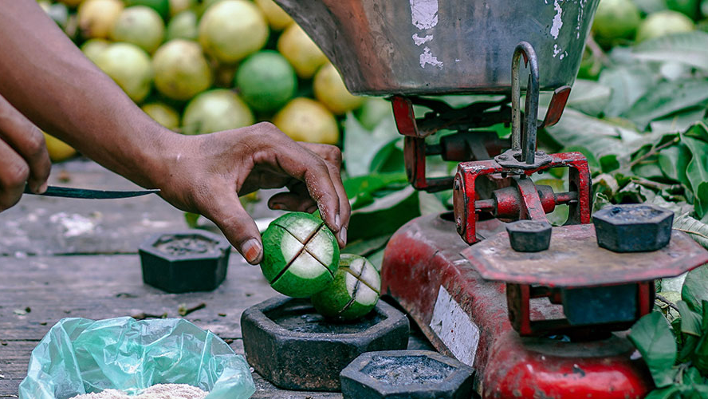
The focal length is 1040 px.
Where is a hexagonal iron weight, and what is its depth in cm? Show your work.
Position in the image: (313, 341)
Opposite edges: (242, 345), (409, 335)
Span in the image = sqrt((409 - 242)^2 + (345 - 335)^2) = 167 px
Physical span ≈ 10.6 cm
Depth = focal length * physical span / span in the image = 1040 * 10.6 / 167 = 66.0 cm
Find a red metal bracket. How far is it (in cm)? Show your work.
Position in the image: (524, 189)
Opposite edges: (453, 199), (590, 183)
Span in the image = sqrt((590 - 453)^2 + (199 - 183)^2) = 138 px
Physical span ≈ 8.5 cm
Depth = focal length * physical span / span in the image = 1040 * 8.5 / 138 = 64.1 cm
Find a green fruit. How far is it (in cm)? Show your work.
Position in the image: (299, 254)
Opposite edges: (293, 211), (304, 296)
Span in the image = sqrt((304 - 293)^2 + (296 - 211)^2) = 86 px
Physical span ≈ 5.5 cm
Depth = focal length * physical span / span in the image = 1040 * 5.5 / 86 = 66.5 cm
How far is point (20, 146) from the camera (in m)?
0.54
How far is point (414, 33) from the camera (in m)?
0.64
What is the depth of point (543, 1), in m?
0.62
